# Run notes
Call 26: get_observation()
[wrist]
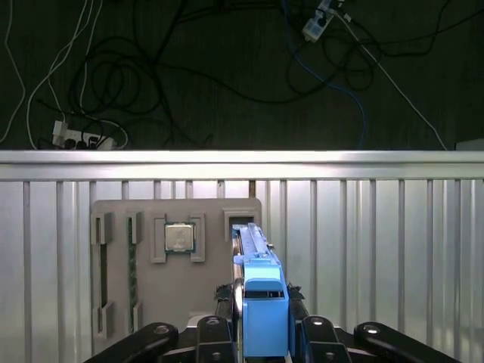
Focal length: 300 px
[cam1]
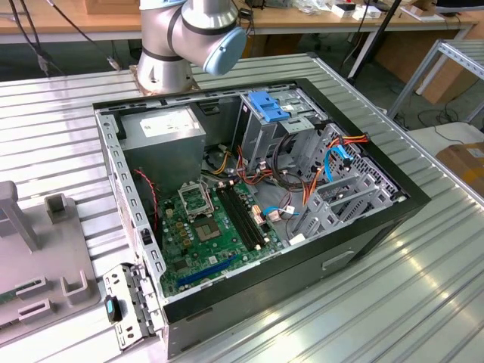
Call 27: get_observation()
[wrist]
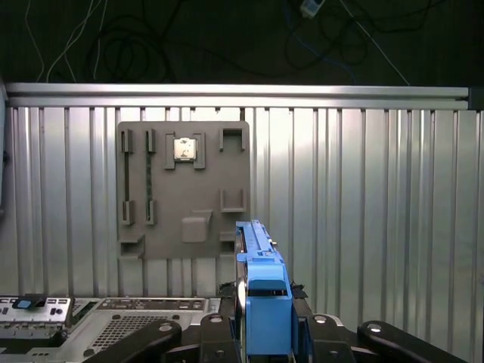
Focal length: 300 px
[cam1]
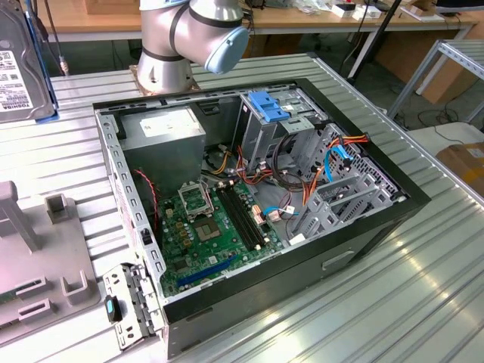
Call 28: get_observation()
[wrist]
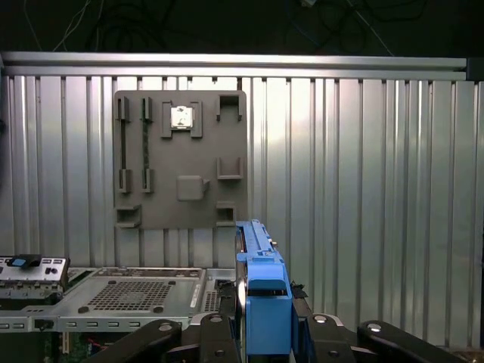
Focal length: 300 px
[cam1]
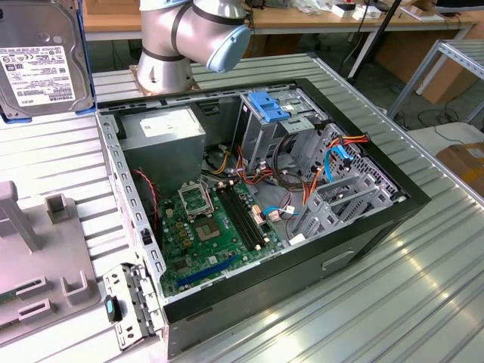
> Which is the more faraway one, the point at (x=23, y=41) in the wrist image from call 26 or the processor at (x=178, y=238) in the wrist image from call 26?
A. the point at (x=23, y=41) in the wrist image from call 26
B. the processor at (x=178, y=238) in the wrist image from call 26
A
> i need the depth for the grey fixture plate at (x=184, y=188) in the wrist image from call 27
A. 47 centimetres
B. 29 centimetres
A
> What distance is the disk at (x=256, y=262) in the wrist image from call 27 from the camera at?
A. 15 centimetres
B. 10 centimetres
A
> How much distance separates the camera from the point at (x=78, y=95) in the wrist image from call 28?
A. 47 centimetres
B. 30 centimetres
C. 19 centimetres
A
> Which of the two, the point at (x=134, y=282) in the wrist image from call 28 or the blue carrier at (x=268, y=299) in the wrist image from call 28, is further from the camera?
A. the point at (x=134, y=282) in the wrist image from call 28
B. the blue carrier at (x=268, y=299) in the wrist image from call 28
A
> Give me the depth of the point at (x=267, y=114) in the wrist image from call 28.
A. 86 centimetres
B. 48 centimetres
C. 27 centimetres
B
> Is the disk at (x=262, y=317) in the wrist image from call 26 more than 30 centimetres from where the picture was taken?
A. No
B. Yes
A
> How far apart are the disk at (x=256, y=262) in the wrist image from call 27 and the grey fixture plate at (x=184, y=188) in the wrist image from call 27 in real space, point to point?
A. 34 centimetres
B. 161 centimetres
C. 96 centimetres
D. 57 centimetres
A
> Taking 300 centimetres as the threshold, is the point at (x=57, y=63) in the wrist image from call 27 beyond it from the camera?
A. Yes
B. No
B
